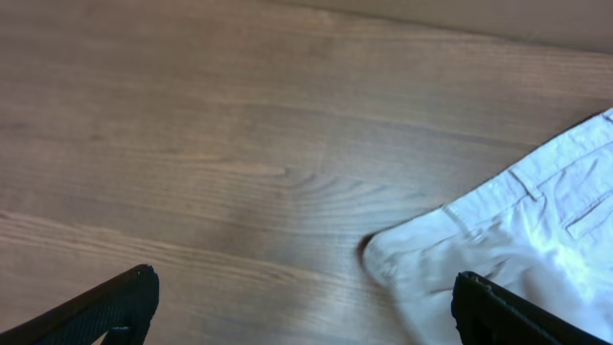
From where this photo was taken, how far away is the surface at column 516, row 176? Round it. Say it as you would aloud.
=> Forty-one centimetres.
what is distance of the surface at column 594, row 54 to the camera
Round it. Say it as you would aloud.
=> Forty-six centimetres.
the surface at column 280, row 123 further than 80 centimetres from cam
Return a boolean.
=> False
